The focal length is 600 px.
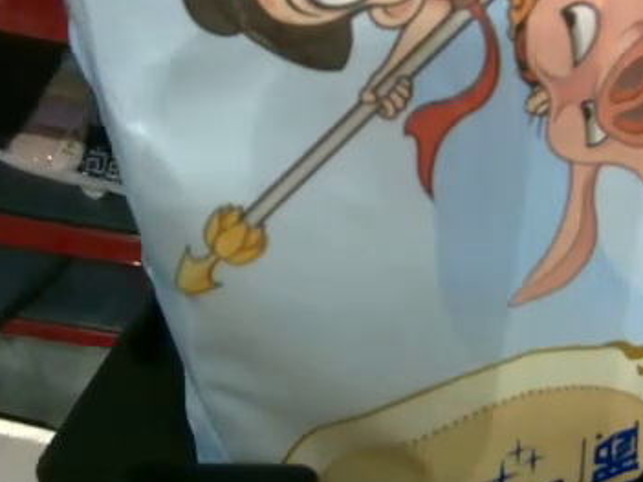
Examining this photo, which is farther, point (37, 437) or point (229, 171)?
point (37, 437)

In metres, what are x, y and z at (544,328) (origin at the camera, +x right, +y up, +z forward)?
(0.025, -0.010, 0.066)

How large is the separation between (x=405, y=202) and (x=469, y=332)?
0.016 m

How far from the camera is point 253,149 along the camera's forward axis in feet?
0.196

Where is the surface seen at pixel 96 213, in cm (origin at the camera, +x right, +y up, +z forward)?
(-26.3, 3.3, 70.7)

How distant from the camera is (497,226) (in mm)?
62

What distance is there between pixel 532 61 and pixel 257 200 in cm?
3.1

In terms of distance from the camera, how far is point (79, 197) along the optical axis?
0.709m

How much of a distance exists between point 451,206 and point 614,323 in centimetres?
2.4

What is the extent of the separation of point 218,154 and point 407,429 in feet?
0.123

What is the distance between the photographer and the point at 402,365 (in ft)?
0.218

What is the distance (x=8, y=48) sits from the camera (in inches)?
29.74

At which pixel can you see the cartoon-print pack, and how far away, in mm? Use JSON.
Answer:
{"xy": [365, 244], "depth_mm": 62}

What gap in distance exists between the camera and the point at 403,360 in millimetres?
66

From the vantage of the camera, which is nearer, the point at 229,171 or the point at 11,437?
the point at 229,171

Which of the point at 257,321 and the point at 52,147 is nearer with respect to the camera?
the point at 257,321

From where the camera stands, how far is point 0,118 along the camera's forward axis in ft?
2.391

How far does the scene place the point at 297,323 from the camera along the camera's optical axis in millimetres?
65
